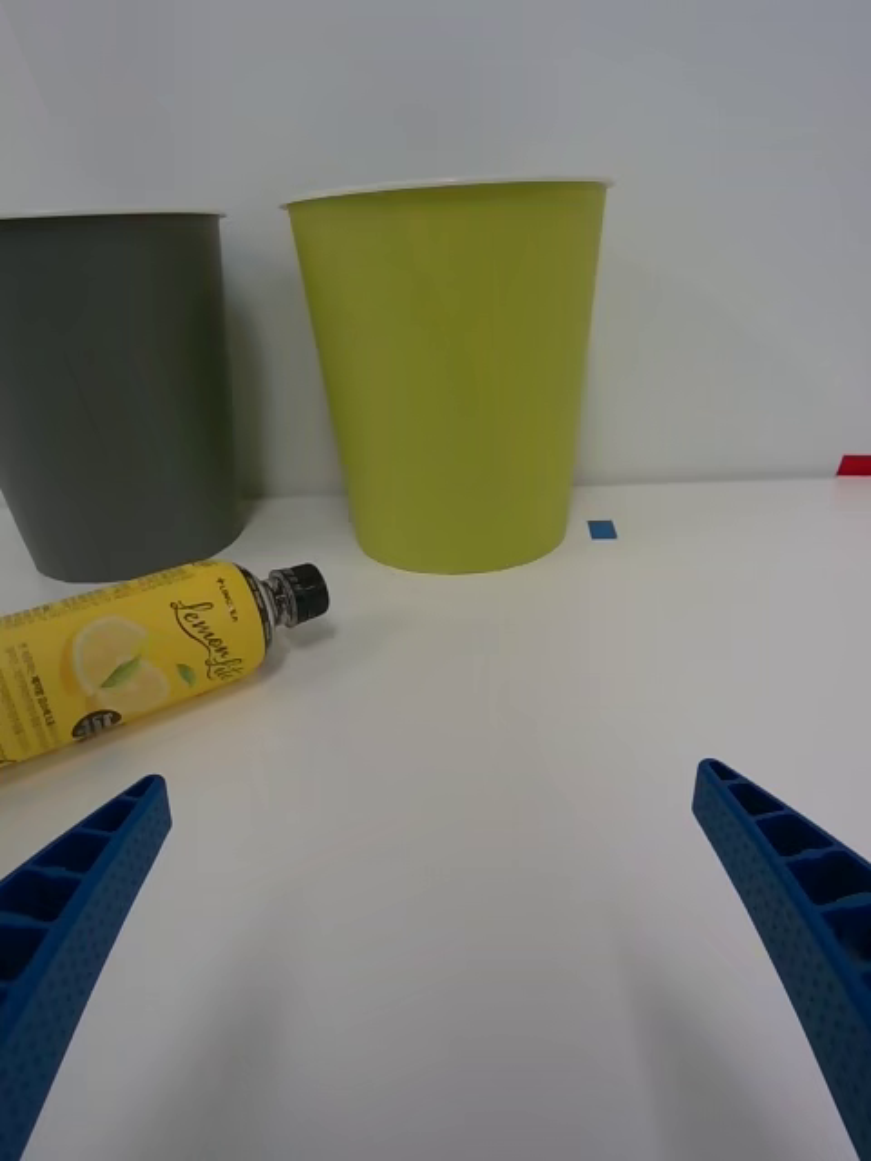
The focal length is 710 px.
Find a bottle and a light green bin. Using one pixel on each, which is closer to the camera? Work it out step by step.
Bottle: at (80, 666), depth ≈ 30.5 cm
Light green bin: at (452, 360), depth ≈ 40.9 cm
Comparison: 30.5 < 40.9
Closer to the camera: bottle
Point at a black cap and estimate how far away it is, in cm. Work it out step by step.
Position in the image: (309, 590)
Edges: (291, 568), (318, 615)
Size in the image = √((318 - 291)² + (615 - 568)²) = 54 px
Real size ≈ 2.9 cm
Depth = focal length × real size / size in the image = 710 × 2.9 / 54 = 38.1 cm
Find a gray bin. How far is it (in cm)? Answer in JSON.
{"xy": [117, 412], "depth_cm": 45.4}
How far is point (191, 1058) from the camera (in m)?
0.198
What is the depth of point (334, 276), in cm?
40.5
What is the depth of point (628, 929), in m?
0.228
